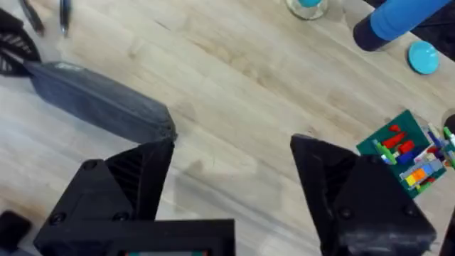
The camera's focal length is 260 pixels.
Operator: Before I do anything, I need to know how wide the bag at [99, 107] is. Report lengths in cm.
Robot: roughly 8.1 cm
